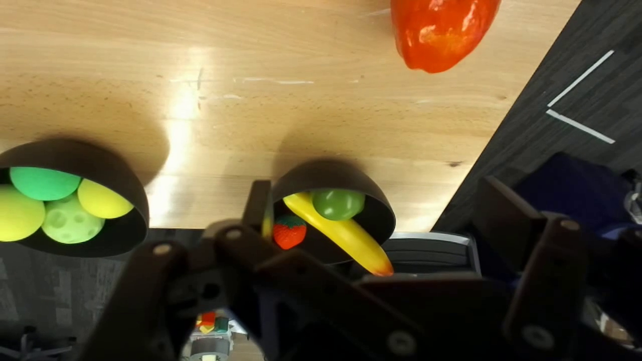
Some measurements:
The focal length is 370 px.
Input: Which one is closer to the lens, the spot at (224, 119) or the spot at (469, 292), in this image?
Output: the spot at (469, 292)
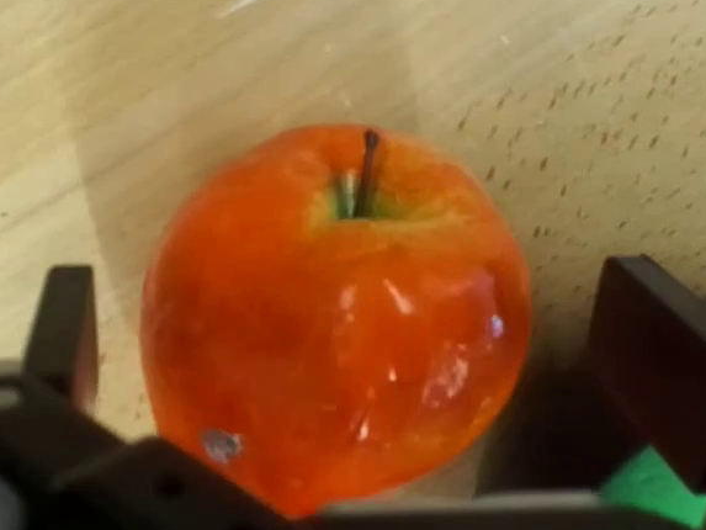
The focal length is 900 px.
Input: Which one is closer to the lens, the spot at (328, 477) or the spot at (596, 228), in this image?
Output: the spot at (328, 477)
